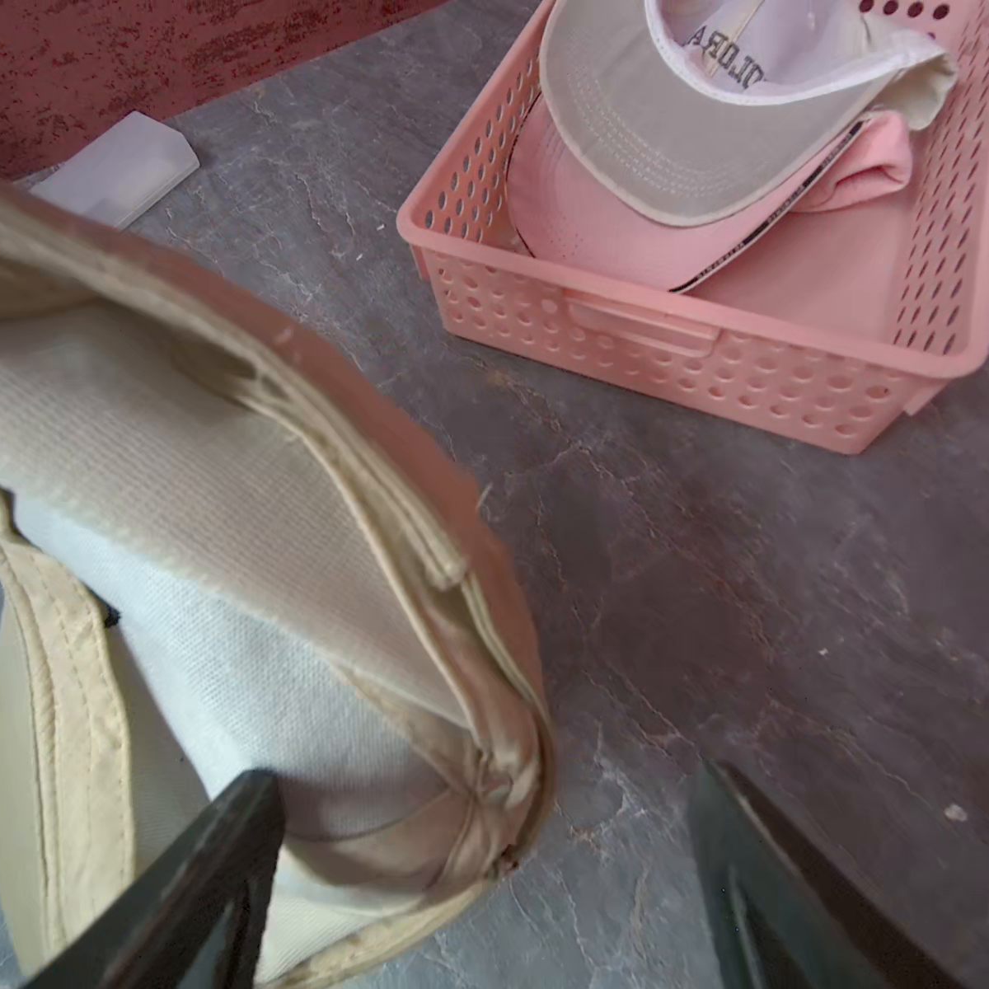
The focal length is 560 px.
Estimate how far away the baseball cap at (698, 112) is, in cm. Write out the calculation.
Actual size ≈ 21.7 cm
Edge pixels: (550, 112), (936, 112)
Apparent size = 936 − 550 = 386 px
Distance = focal length × actual size ÷ apparent size = 560 × 21.7 ÷ 386 = 31.5 cm
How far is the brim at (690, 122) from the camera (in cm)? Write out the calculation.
Actual size ≈ 15.9 cm
Edge pixels: (540, 77), (809, 159)
Apparent size = √((809 − 540)² + (159 − 77)²) = 281 px
Distance = focal length × actual size ÷ apparent size = 560 × 15.9 ÷ 281 = 31.7 cm
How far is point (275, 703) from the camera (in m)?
0.093
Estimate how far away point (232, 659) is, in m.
0.092
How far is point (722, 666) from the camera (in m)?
0.247
